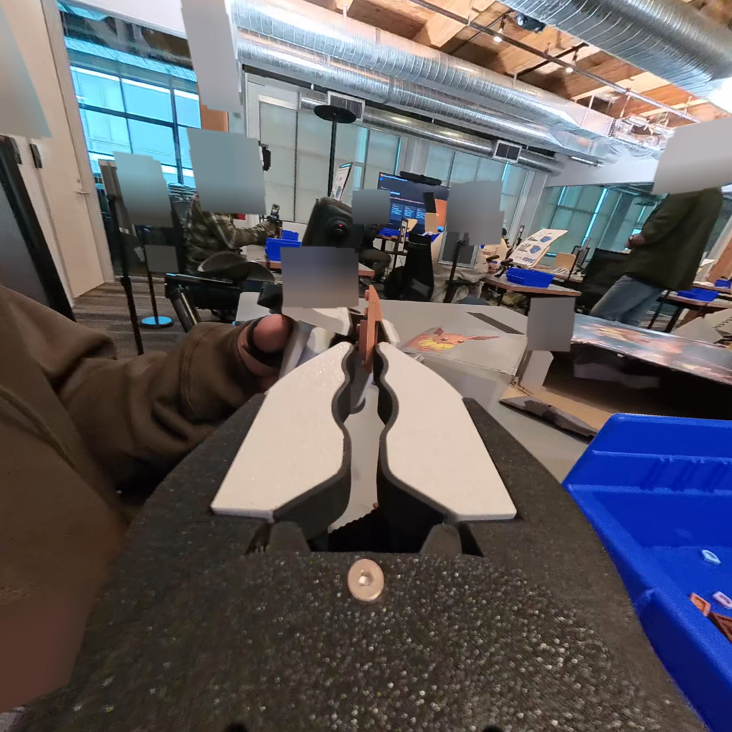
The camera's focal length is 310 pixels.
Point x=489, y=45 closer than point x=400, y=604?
no
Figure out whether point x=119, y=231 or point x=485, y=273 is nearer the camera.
point x=119, y=231
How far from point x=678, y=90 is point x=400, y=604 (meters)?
6.67
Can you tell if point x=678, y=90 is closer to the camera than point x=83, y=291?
no
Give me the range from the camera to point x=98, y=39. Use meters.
3.48
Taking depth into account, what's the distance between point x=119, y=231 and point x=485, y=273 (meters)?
2.36
